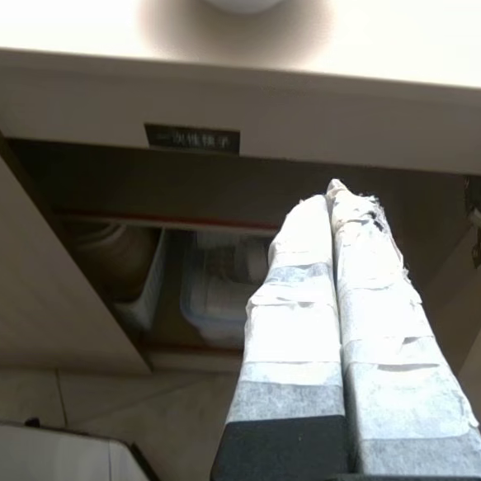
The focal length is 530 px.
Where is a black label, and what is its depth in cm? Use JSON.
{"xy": [180, 138], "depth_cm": 39.6}
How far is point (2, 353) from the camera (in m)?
1.054
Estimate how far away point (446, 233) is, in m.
0.569
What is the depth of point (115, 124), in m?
0.384
